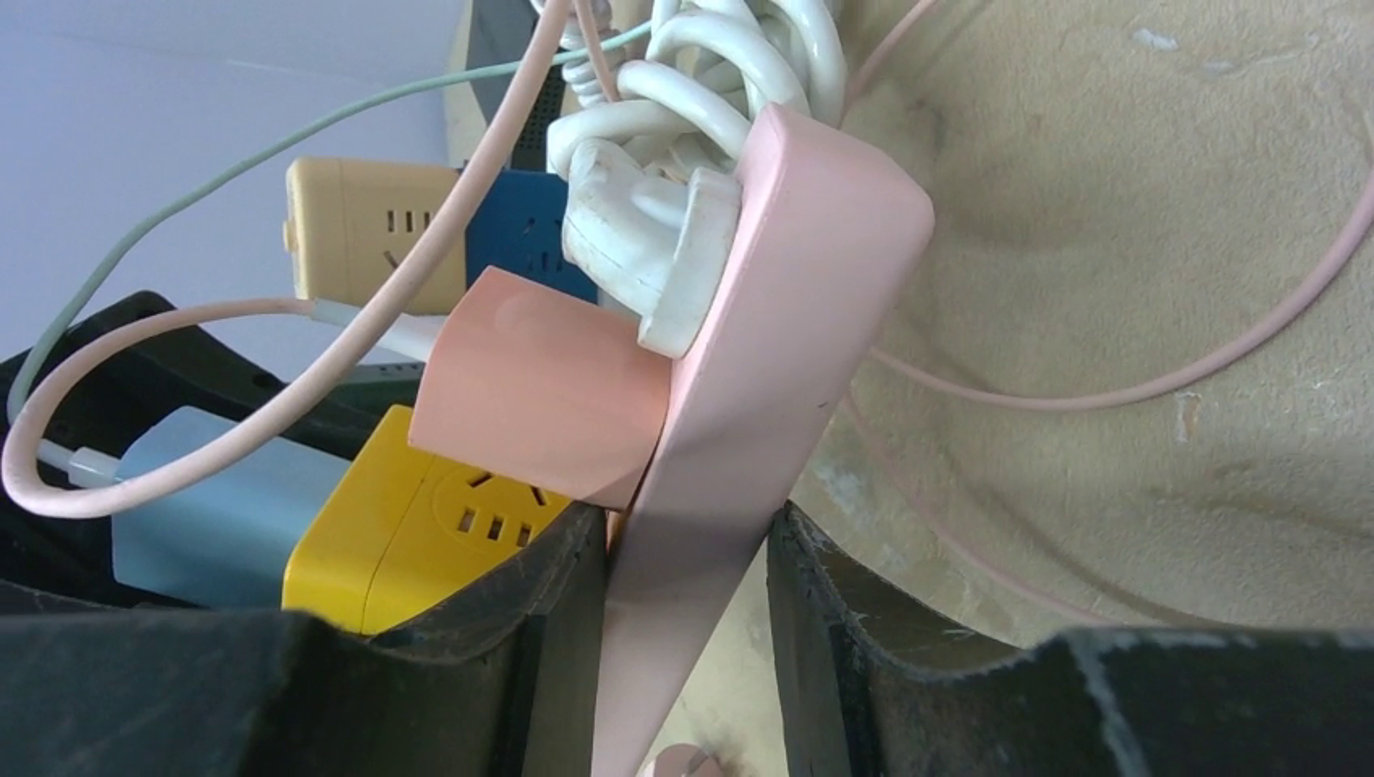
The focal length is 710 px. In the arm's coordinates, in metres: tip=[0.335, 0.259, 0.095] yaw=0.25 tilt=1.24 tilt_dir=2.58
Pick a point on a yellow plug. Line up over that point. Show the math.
Yellow plug: pixel (365, 203)
Spot straight below the gripper: (958, 490)
Offset right in the image ~ -0.149 m
Offset up in the image ~ 0.091 m
Image right, in the arm's axes = (cos(yaw), sin(yaw)) = (cos(0.25), sin(0.25)) = (0.969, 0.247)
Image up, in the arm's axes = (-sin(yaw), cos(yaw)) = (-0.247, 0.969)
Move = offset right * image right + offset up * image up = -0.149 * (0.969, 0.247) + 0.091 * (-0.247, 0.969) = (-0.167, 0.051) m
Target = tip + move = (0.335, 0.259) + (-0.167, 0.051) = (0.168, 0.310) m
Length of the move = sqrt((-0.167)**2 + 0.051**2) = 0.175 m
Lined up before the move (within 0.02 m)? 0.175 >= 0.02, so no
